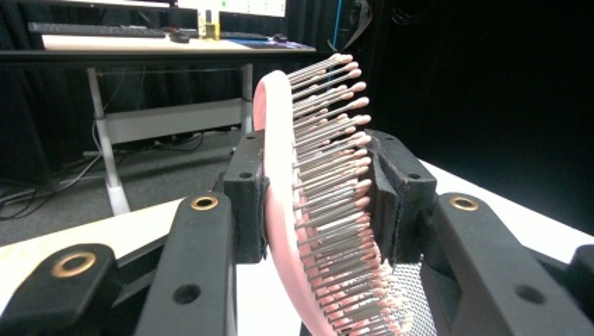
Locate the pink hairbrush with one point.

(x=308, y=210)

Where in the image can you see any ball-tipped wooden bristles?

I can't spot any ball-tipped wooden bristles.

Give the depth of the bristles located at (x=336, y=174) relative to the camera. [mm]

roughly 97 mm

